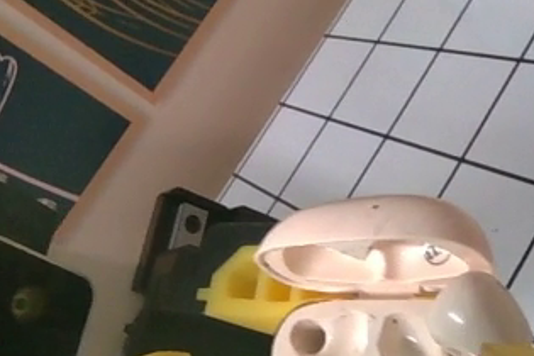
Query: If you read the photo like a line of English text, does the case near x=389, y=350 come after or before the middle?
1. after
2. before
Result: 1
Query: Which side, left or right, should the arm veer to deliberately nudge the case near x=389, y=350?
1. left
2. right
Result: 2
